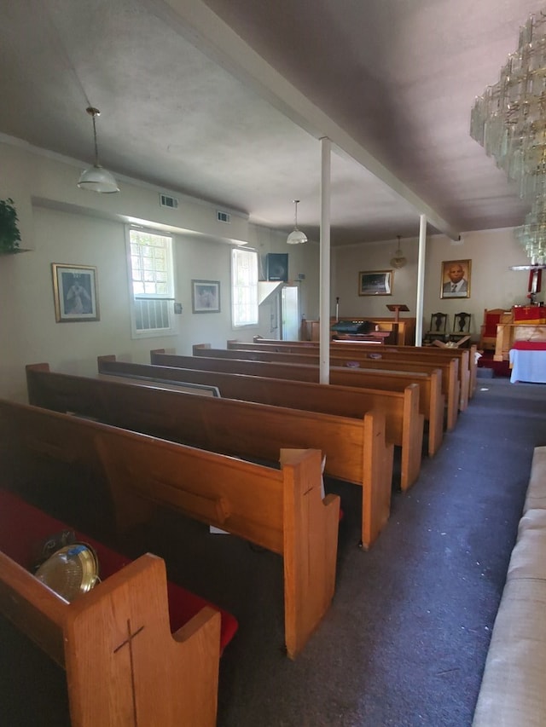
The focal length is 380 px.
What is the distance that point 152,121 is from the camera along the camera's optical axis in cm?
302

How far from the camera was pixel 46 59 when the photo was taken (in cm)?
223

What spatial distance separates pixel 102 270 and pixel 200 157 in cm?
167

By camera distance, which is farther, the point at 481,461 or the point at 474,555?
the point at 481,461

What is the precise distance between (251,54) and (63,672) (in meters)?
3.06

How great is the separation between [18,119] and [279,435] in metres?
3.17

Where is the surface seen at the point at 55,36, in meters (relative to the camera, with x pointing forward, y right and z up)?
(2.05, -1.17, 1.76)

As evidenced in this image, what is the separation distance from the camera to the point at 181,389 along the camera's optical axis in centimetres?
268

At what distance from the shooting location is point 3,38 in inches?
80.8

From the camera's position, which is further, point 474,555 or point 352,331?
point 352,331

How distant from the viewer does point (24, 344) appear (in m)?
3.63

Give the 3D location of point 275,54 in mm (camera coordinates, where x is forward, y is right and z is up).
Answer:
(2330, 13, 1889)

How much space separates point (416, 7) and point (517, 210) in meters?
5.71

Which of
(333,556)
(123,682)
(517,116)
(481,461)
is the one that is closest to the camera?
(123,682)

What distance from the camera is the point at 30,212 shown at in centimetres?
336

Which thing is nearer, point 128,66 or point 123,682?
point 123,682

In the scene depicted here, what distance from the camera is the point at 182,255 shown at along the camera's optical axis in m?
5.45

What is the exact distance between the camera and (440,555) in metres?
1.90

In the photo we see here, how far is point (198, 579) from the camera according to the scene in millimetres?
1736

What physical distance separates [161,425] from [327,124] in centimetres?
269

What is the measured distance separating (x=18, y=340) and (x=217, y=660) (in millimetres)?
3575

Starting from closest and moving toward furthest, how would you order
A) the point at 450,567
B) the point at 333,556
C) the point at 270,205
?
the point at 333,556 → the point at 450,567 → the point at 270,205

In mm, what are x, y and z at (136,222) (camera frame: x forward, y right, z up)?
(4574, -1644, 1701)
